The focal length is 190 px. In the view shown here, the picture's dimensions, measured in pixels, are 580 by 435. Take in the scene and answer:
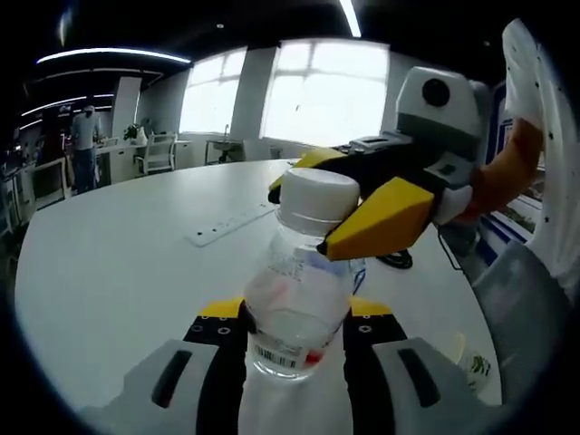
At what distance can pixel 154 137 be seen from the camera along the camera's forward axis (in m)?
2.05

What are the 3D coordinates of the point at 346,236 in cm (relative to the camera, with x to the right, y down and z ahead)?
(1.8, 0.7, 6.4)

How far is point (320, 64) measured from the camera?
2.14 meters

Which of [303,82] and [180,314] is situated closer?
[180,314]

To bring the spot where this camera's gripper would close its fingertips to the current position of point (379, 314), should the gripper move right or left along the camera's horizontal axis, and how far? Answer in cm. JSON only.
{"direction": "right", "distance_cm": 4.6}

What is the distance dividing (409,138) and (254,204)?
18.23 inches

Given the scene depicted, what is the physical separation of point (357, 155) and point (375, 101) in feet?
8.52

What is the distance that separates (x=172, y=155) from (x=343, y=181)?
10.139 feet

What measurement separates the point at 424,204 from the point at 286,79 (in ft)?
10.34

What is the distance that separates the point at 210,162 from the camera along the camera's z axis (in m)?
2.92

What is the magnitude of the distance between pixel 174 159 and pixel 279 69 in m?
2.24

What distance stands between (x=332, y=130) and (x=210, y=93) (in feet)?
8.63

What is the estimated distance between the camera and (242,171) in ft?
3.08

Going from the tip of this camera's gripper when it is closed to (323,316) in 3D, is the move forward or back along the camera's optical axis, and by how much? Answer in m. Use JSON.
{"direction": "back", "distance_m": 0.045}

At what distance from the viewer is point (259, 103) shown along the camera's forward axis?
2.62 metres

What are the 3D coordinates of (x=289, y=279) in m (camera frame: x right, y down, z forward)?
(-0.003, 0.028, 0.079)

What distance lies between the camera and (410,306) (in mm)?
240

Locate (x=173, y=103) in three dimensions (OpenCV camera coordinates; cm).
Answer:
(-303.8, -278.0, 340.4)

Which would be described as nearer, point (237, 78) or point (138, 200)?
point (138, 200)

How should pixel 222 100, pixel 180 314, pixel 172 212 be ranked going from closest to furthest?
1. pixel 180 314
2. pixel 172 212
3. pixel 222 100

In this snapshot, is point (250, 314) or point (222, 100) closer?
point (250, 314)

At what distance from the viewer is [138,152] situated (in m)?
2.07

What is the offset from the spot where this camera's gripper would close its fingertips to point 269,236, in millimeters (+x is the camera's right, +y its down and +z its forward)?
(-50, -7, 259)

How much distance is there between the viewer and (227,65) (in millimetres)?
2680

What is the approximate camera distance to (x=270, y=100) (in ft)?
8.56

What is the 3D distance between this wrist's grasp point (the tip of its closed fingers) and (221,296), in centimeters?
14.1

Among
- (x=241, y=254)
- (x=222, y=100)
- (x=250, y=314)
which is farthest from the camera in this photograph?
(x=222, y=100)
